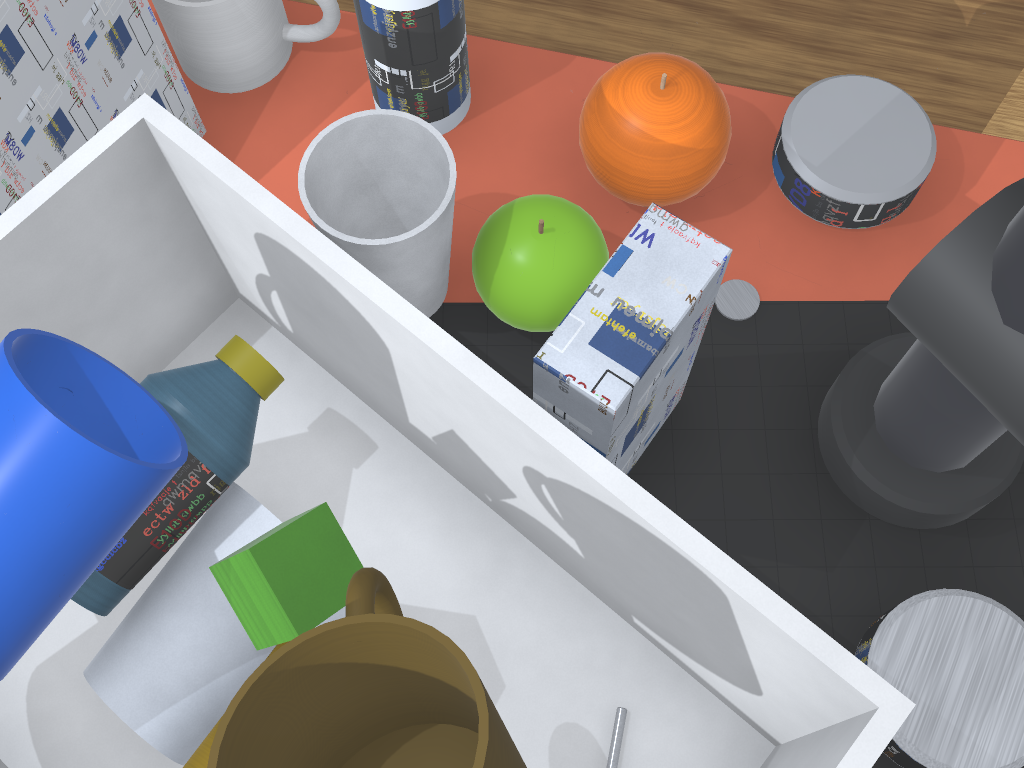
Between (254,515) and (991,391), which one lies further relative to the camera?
(254,515)

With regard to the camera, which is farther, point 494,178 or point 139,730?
point 494,178

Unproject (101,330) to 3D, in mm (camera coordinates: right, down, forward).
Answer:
(-196, -26, 536)

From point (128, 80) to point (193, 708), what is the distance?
0.312 meters

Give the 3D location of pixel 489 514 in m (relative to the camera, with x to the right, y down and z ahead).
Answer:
(-0.011, 0.066, 0.571)

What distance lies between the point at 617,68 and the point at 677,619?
29.5 centimetres

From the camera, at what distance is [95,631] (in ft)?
1.809

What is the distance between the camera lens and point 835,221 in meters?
0.626

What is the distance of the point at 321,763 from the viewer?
401 mm

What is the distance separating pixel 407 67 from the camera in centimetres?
60.0

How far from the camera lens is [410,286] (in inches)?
22.16

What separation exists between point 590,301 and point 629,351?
2.6cm

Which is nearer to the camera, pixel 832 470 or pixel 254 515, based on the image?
pixel 254 515

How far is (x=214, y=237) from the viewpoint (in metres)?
0.545

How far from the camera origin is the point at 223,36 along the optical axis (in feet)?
2.065

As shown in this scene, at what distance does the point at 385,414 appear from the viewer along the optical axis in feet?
1.902

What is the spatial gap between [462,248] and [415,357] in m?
0.195

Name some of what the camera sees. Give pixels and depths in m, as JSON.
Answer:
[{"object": "box", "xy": [632, 337], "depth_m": 0.430}, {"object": "can", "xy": [853, 151], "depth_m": 0.614}]
